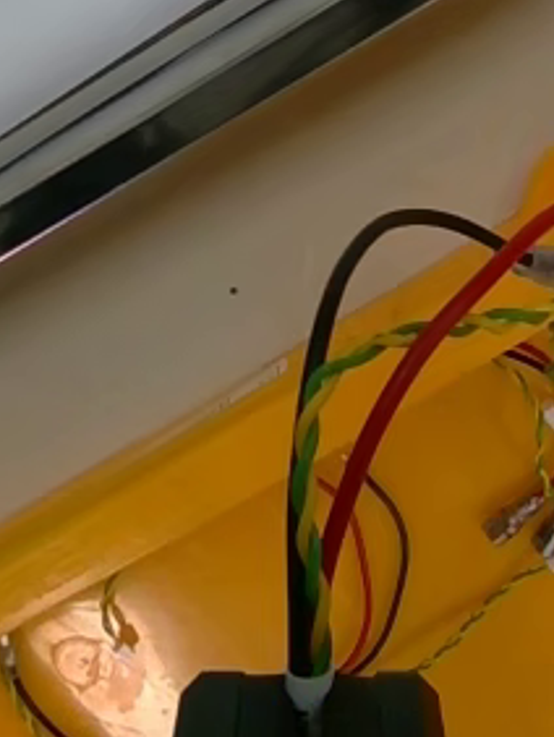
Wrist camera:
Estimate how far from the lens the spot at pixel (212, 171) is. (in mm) 259
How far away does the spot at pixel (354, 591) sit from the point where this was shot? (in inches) 12.0
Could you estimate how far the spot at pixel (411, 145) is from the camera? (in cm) 25.2
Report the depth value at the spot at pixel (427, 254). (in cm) 26.5
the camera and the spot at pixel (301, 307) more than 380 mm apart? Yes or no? no
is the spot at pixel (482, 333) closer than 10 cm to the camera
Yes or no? no
